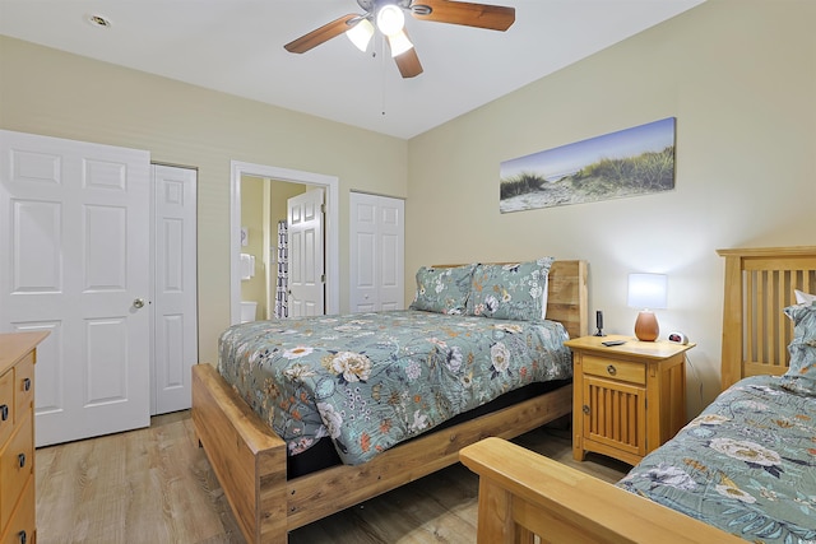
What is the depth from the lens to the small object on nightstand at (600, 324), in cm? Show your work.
Opposite edges: (599, 310), (599, 336)
Real size parallel to the image plane ≈ 18.6 cm
Size in the image = 336 − 310 = 26 px
Focal length ≈ 390 px
Distance from the camera = focal length × real size ÷ size in the image = 390 × 18.6 ÷ 26 = 279.0 cm
